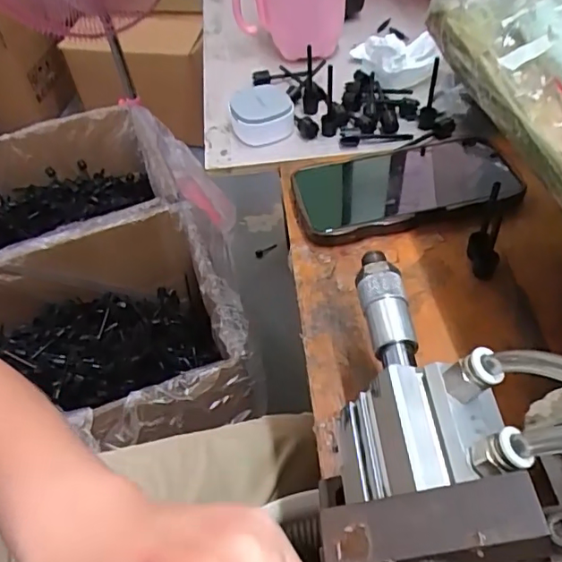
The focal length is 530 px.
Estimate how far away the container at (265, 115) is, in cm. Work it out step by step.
Edges: (230, 115), (294, 115)
Actual span ≈ 5.8 cm
Span in the image = 294 - 230 = 64 px
Distance from the camera = focal length × actual span / span in the image = 530 × 5.8 / 64 = 48.0 cm
